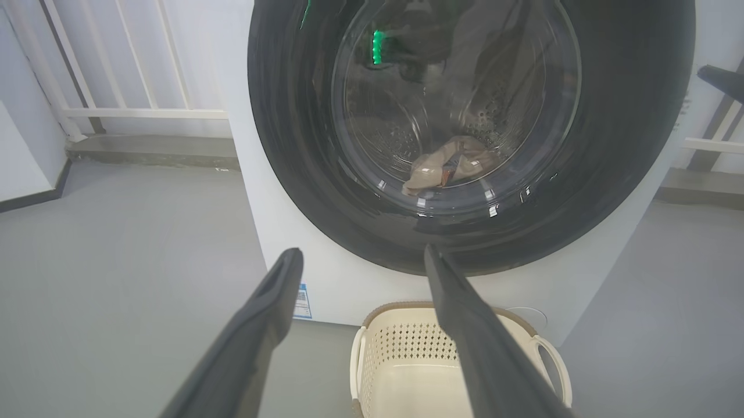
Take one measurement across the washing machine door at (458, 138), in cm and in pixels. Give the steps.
Real span ≈ 47.3 cm
Endpoints: (260, 138), (666, 138)
Apparent span = 666 − 260 = 406 px
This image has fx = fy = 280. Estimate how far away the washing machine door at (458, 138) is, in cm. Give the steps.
Distance = focal length × real span ÷ apparent span = 280 × 47.3 ÷ 406 = 32.6 cm
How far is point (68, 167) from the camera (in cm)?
126.7
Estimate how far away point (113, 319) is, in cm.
62.9
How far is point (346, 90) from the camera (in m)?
0.370
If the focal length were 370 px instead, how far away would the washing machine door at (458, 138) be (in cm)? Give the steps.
Distance = focal length × real span ÷ apparent span = 370 × 47.3 ÷ 406 = 43.1 cm
